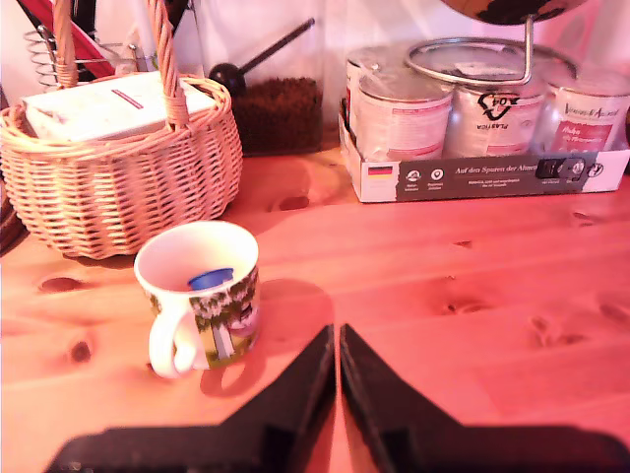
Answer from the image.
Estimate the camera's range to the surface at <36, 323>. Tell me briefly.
Close to 363 mm.
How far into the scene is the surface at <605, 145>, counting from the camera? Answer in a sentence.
I'd say 492 mm.
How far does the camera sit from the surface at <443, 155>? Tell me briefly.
506 mm.
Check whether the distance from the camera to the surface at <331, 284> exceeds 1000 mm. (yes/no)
no
